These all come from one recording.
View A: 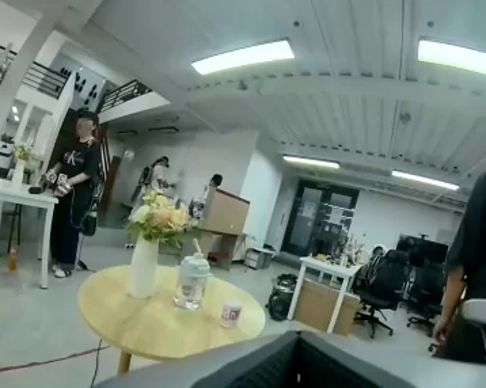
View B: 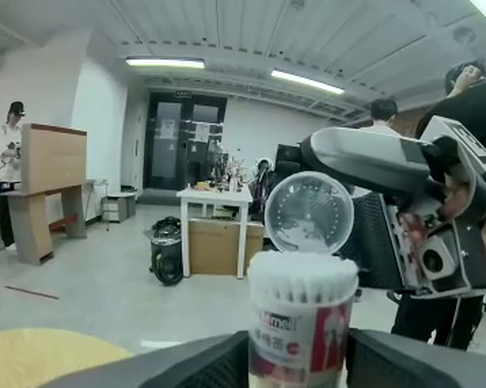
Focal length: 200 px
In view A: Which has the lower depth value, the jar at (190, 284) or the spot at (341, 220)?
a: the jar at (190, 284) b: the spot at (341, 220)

a

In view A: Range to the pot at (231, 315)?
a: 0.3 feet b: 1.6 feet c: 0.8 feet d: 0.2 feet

b

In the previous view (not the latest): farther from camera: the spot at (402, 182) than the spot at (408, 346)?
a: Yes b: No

a

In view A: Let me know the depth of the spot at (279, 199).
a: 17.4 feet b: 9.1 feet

a

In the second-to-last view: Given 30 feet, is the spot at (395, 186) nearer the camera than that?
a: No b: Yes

b

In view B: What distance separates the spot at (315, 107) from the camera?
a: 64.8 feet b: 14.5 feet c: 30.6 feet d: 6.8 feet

b

